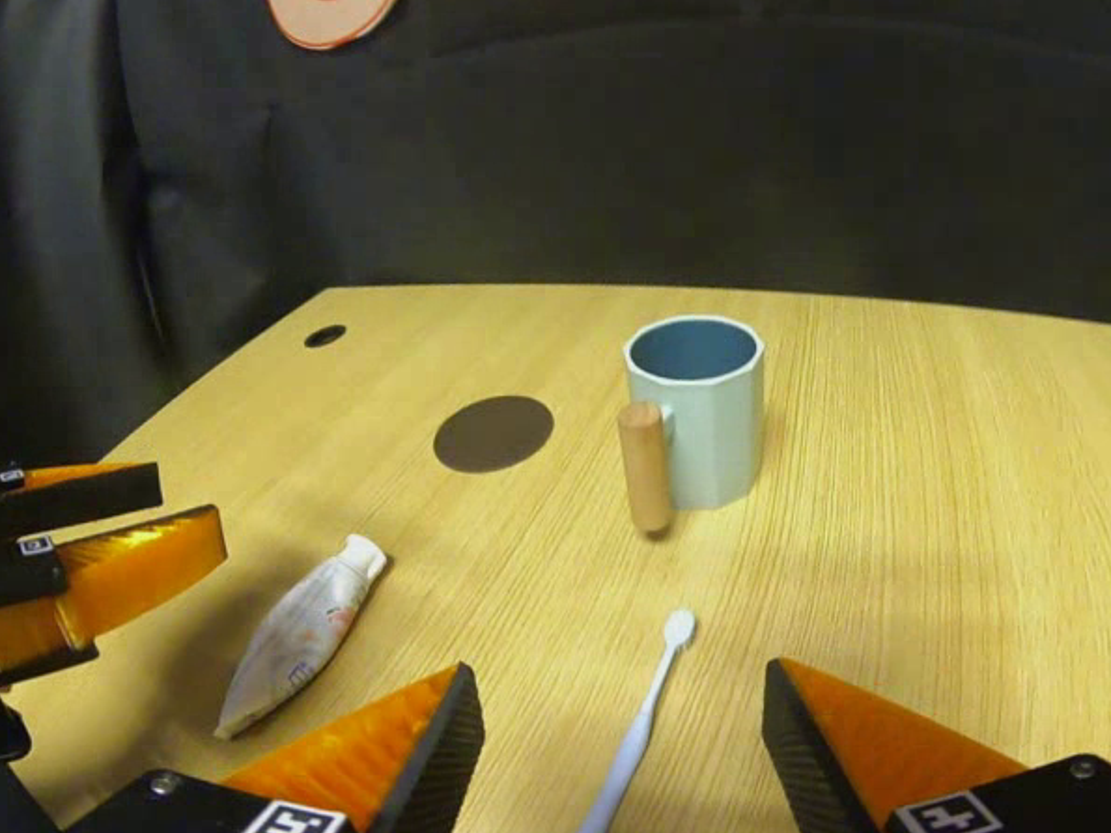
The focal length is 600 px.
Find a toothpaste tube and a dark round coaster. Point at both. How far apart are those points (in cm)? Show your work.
Toothpaste tube: pixel (301, 632), depth ≈ 25.5 cm
Dark round coaster: pixel (501, 426), depth ≈ 43.5 cm
Offset across the image ≈ 13.7 cm
Depth offset = 43.5 - 25.5 = 18.0 cm
Straight-line distance = √(offset across the image² + depth offset²) = √(13.7² + 18.0²) = 22.6 cm
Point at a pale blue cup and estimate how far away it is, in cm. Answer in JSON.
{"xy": [691, 357], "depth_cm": 36.7}
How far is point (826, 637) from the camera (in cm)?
25.6
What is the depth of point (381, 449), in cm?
43.1
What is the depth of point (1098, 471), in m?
0.305
